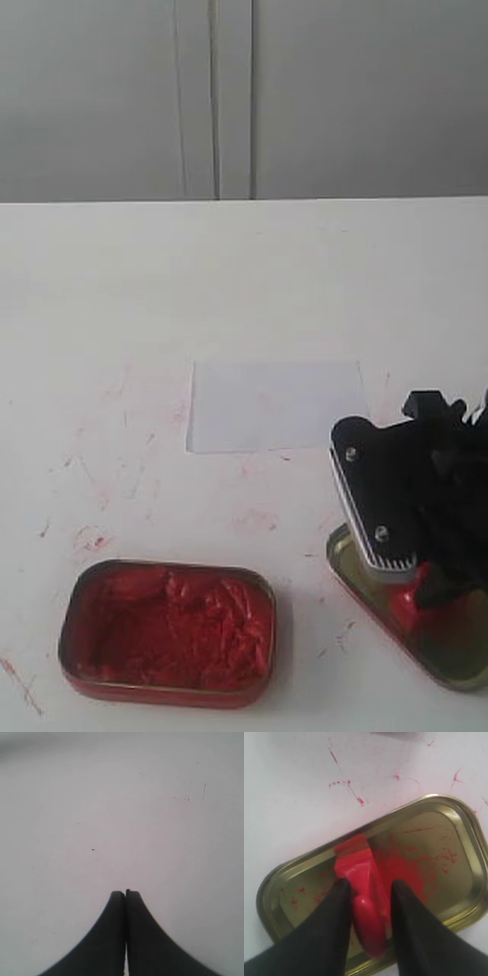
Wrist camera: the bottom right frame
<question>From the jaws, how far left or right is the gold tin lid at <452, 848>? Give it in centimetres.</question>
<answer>Around 5.3 centimetres to the right.</answer>
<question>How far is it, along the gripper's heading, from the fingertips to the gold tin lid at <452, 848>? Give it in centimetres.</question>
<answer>Around 4.5 centimetres forward.</answer>
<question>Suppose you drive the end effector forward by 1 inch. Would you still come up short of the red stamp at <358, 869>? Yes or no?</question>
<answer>No</answer>
